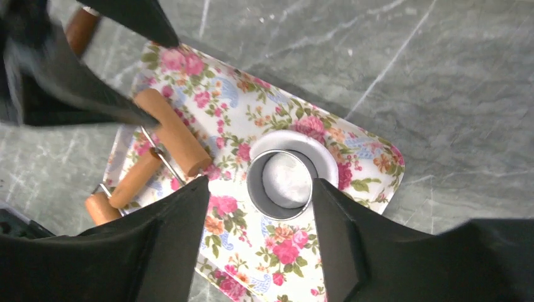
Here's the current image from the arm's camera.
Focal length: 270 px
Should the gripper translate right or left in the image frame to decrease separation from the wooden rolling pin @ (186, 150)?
left
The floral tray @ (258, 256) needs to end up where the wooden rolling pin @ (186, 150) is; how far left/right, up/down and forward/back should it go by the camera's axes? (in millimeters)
72 left, then 109 up, then 8 back
